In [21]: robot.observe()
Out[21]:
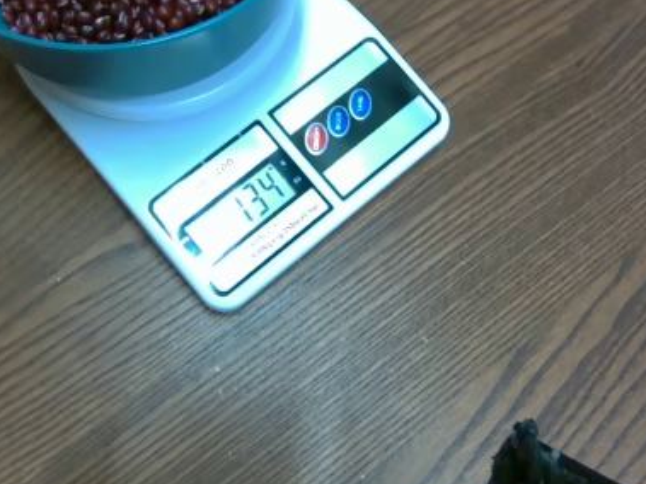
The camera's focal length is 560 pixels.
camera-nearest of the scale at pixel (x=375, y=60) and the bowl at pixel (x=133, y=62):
bowl
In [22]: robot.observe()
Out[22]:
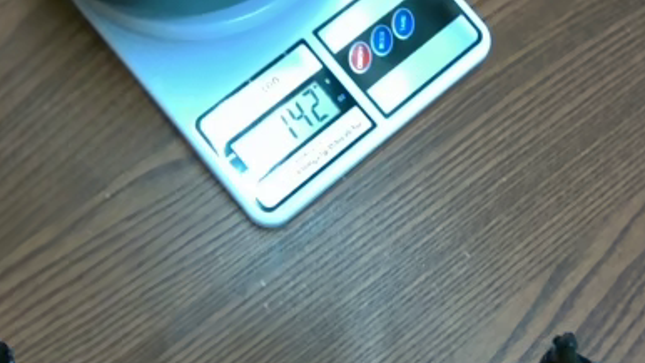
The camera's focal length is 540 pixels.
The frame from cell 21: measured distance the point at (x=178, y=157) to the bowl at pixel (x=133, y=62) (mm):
70
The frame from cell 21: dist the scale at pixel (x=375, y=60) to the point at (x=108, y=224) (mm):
155
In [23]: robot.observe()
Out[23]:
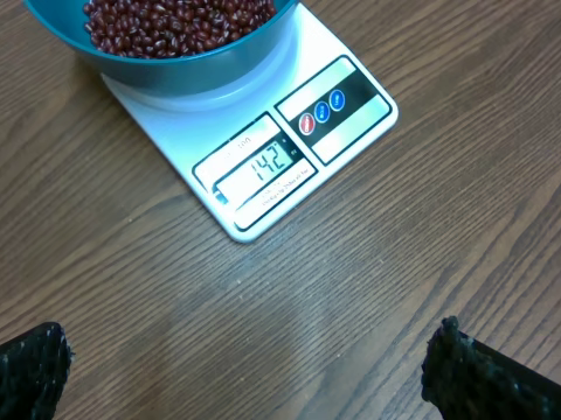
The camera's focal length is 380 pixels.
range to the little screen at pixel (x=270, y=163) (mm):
259
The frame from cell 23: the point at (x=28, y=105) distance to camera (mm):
277
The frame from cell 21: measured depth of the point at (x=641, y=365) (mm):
279
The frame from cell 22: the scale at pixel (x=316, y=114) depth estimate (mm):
259
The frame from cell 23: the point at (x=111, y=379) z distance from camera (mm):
233
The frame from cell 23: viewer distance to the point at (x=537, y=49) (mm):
316
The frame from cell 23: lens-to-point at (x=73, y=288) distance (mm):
245
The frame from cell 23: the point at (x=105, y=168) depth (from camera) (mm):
268
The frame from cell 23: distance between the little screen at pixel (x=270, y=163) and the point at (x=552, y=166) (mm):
208
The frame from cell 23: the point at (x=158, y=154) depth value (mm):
274
